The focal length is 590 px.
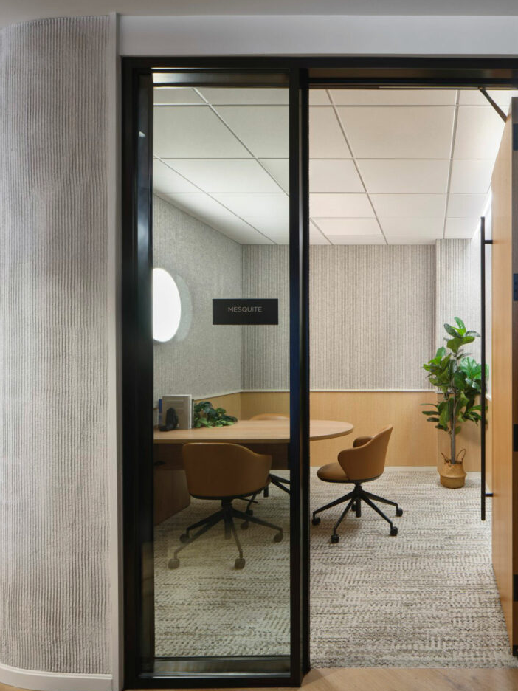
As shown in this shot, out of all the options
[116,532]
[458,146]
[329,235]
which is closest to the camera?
[116,532]

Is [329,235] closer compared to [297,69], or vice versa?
[297,69]

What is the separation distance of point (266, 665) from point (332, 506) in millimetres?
2531

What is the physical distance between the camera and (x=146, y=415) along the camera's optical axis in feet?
7.99

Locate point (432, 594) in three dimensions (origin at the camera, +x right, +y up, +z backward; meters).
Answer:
(0.97, -1.40, -3.27)

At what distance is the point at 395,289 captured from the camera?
7240 millimetres

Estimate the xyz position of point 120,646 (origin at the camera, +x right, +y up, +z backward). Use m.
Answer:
(-0.55, -1.19, -2.31)

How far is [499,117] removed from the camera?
3546 mm

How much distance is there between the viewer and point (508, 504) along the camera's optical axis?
2642mm

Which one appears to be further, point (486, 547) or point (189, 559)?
point (486, 547)

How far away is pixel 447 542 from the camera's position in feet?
14.0

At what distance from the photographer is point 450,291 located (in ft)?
22.9

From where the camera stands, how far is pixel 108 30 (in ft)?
7.76

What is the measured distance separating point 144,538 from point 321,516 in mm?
2820

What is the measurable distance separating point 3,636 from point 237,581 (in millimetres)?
979

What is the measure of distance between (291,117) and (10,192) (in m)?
1.16

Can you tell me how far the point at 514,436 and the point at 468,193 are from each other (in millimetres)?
3206

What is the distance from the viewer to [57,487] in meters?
2.33

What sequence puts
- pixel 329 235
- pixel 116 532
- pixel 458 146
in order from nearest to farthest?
pixel 116 532, pixel 458 146, pixel 329 235

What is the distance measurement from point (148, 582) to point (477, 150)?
3478 mm

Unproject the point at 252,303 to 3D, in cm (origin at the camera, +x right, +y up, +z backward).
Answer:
(-3, 17, -243)

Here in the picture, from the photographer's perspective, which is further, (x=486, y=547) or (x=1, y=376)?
(x=486, y=547)

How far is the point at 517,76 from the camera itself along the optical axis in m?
2.43
